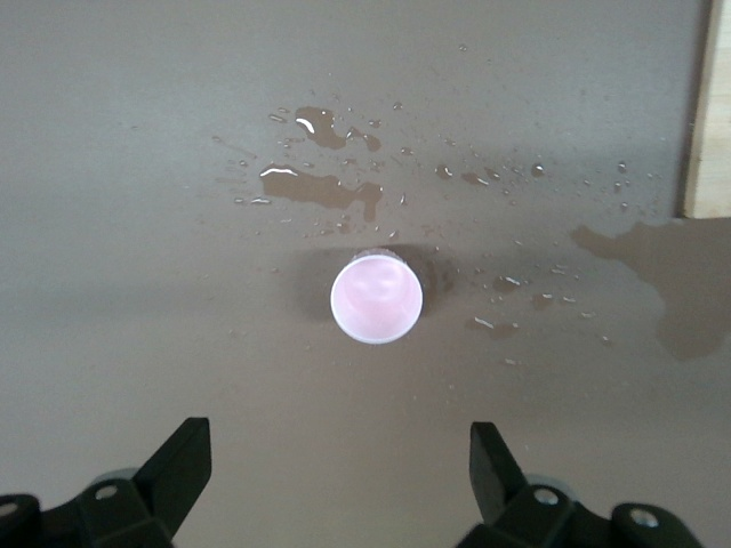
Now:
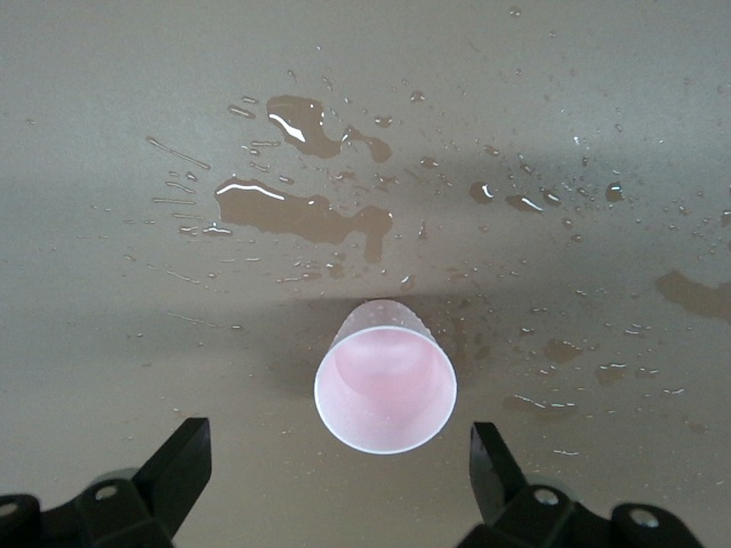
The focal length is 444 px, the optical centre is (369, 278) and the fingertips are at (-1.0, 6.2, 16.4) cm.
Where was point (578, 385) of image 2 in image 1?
[518, 310]
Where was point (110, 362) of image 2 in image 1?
[184, 297]
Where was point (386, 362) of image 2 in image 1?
[380, 292]
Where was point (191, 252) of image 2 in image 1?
[242, 217]
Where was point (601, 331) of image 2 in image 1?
[533, 270]
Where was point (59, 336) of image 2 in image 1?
[149, 279]
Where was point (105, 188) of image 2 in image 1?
[184, 173]
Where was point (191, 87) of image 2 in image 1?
[243, 102]
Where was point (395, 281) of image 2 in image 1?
[385, 235]
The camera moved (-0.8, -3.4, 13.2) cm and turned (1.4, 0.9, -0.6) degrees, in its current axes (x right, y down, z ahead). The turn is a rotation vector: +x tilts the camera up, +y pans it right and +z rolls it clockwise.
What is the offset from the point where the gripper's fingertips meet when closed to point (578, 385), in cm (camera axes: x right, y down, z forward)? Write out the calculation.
Same point in image 1: (518, 310)
Lens distortion: small
Without the rotation = (518, 310) rotated by (-1.4, -0.9, 0.6) degrees = (510, 322)
Disparity in x = 510 - 578 = -68 px
Pixels from centre = 510 - 369 = 141 px
Depth = (focal length * move right - pixels from centre * move ahead) / disparity = (444 * (-0.8) - 141 * 13.2) / (-68) = (-355.2 - 1861.2) / (-68) = -2216.4 / (-68) = 32.6 cm
Right of the camera ~ 15.5 cm
Down from the camera ~ 7.9 cm
Offset = (right, down, depth) - fingertips = (15.5, 7.9, 32.6) - (-1.0, 6.2, 16.4) = (16.5, 1.7, 16.2) cm
Is that point where the fingertips would close? no
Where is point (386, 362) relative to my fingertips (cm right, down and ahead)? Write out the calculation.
Same point in image 1: (380, 292)
Lens distortion: small
Without the rotation = (380, 292) rotated by (-1.4, -0.9, 0.6) degrees = (373, 303)
Disparity in y = 303 - 362 = -59 px
Pixels from centre = 303 - 278 = 25 px
Depth = (focal length * move down - pixels from centre * move ahead) / disparity = (444 * (-3.4) - 25 * 13.2) / (-59) = (-1509.6 - 330) / (-59) = -1839.6 / (-59) = 31.2 cm
Right of the camera = (x - centre x) * depth / focal length = (386 - 369) * 31.2 / 444 = 1.2 cm
Down from the camera = (y - centre y) * depth / focal length = (362 - 278) * 31.2 / 444 = 5.9 cm
Offset = (right, down, depth) - fingertips = (1.2, 5.9, 31.2) - (-1.0, 6.2, 16.4) = (2.2, -0.3, 14.8) cm
Is that point where the fingertips would close? no
